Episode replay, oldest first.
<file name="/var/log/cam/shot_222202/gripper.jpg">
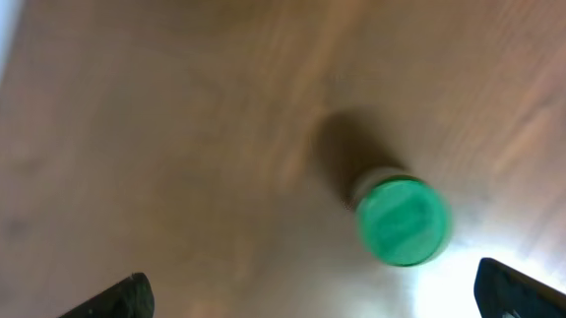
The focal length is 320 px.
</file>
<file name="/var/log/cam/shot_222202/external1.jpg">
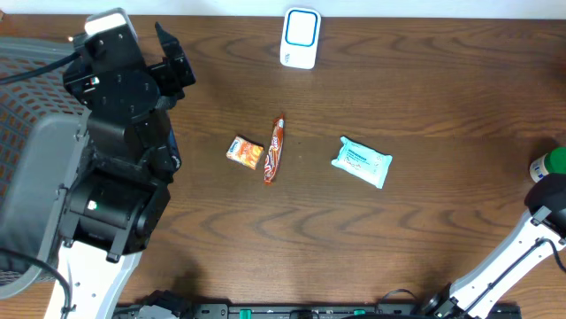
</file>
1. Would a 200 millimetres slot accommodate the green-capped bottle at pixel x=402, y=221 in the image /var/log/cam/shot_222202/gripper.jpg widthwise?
Yes
